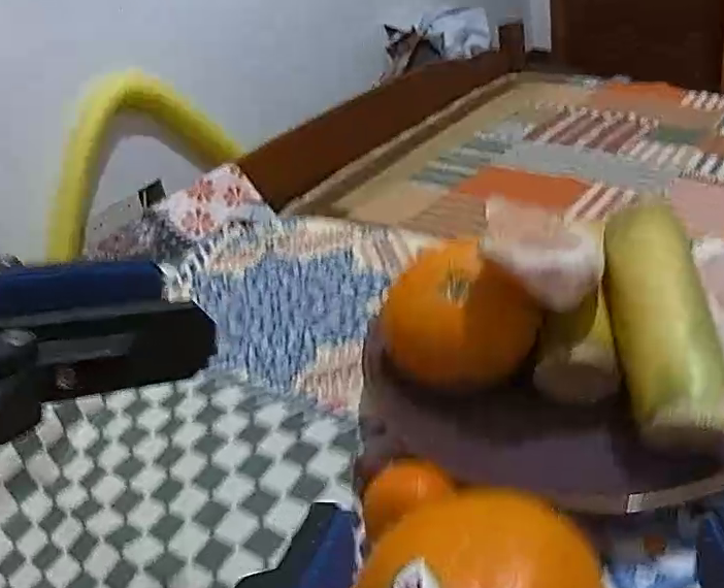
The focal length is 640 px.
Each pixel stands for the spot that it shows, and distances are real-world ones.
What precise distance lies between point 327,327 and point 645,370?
0.607 feet

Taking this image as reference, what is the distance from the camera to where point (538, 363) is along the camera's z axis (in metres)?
0.24

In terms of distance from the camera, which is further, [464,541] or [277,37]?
[277,37]

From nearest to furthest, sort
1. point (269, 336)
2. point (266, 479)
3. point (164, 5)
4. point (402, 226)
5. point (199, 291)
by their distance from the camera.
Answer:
1. point (266, 479)
2. point (269, 336)
3. point (199, 291)
4. point (402, 226)
5. point (164, 5)

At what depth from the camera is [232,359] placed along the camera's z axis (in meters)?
0.34

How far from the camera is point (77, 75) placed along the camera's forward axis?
1.21 m

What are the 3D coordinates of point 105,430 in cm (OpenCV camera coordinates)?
(-13.4, 6.4, 30.3)

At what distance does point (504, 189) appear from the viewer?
2.872 ft

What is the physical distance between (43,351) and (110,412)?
214mm

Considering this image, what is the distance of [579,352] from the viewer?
224mm

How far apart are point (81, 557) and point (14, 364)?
6.57 inches

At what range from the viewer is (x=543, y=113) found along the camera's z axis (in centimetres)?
112.6

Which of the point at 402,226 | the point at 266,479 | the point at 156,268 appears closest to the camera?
the point at 156,268

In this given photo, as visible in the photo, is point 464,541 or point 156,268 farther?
point 156,268

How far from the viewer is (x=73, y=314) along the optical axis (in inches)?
5.16

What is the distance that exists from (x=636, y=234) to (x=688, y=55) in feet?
8.48

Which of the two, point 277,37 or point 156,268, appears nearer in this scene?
point 156,268

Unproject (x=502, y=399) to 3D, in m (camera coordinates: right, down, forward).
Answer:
(0.057, 0.043, 0.253)

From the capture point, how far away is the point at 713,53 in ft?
7.22

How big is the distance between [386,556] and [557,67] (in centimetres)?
293.7

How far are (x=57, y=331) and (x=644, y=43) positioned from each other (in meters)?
2.81

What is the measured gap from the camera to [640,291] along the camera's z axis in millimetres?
217

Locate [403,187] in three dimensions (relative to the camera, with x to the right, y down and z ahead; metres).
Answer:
(0.058, -0.158, 0.942)
